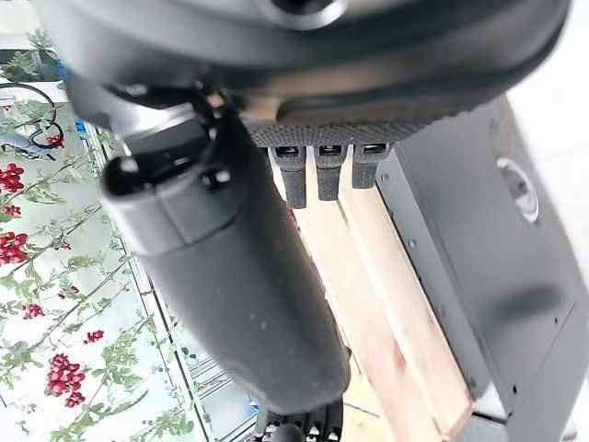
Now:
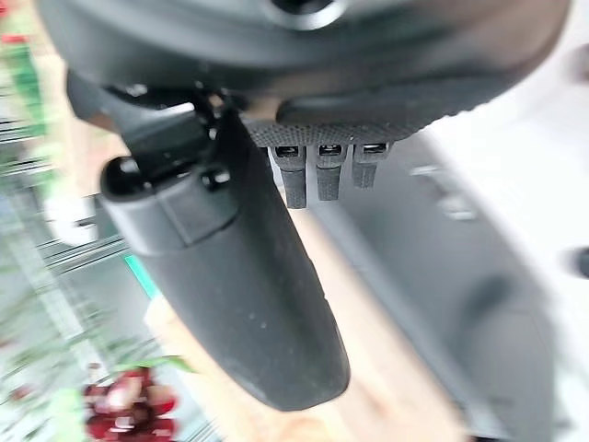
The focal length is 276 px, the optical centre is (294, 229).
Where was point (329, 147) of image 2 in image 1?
on the gripper
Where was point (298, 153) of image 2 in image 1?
on the gripper
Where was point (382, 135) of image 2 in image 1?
on the gripper
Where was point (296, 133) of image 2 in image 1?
on the gripper
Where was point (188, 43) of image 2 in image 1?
on the gripper
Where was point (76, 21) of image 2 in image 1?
on the gripper
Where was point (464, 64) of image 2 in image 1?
on the gripper
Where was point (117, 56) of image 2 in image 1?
on the gripper
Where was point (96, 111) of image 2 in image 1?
on the gripper
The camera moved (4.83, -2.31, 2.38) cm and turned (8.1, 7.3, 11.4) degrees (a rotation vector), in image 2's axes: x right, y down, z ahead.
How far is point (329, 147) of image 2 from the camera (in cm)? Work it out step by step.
Match in image 1: it moves with the camera, so can't triangulate
Estimated depth ≈ 12.5 cm
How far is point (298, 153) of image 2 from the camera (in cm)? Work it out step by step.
Match in image 1: it moves with the camera, so can't triangulate
Estimated depth ≈ 12.2 cm
